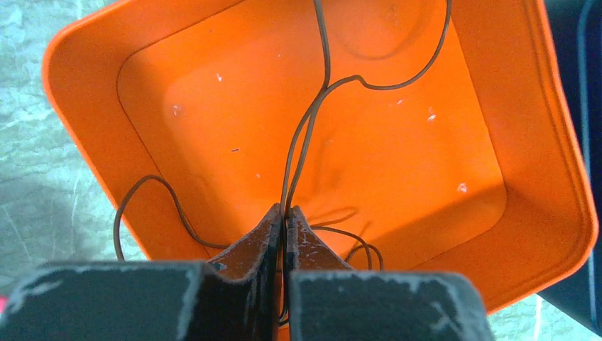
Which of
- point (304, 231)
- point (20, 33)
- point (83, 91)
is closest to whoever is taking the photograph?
point (304, 231)

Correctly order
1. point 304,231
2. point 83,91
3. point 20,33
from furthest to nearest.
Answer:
point 20,33 → point 83,91 → point 304,231

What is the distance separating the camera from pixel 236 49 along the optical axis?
0.528ft

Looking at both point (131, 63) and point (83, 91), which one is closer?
point (83, 91)

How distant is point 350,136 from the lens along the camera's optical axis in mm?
177

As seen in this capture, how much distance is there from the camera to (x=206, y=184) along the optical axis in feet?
0.571

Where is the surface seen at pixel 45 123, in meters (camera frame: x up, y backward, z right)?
(0.026, -0.162, -0.136)

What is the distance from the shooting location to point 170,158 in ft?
0.555

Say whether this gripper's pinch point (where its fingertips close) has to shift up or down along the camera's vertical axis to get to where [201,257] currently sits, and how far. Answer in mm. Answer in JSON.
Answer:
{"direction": "down", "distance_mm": 30}

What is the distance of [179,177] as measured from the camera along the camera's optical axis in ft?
0.564

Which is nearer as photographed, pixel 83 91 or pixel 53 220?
pixel 83 91

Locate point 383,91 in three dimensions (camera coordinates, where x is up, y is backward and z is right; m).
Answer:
(0.045, -0.173, 0.047)

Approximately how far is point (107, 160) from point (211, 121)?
59 millimetres

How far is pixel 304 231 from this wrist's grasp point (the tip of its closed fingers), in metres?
0.047

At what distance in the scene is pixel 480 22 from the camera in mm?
148

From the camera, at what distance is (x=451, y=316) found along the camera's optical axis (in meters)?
0.031

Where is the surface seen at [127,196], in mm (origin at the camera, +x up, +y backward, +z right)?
(-10, -122, -69)

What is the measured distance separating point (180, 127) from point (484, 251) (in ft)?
0.622

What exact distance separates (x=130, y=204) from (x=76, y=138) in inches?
1.24

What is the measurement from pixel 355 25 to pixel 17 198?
0.685 ft

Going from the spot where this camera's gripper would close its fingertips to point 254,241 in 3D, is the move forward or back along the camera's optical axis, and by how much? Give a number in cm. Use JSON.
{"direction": "back", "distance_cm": 5.6}

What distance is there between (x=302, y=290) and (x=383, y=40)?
166 mm

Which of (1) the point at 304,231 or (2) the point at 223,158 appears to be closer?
(1) the point at 304,231

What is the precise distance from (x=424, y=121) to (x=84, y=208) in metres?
0.202

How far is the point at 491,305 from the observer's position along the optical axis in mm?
146

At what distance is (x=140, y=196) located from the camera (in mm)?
135

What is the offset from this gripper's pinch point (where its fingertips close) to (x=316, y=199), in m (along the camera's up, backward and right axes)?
(0.001, -0.033, 0.016)
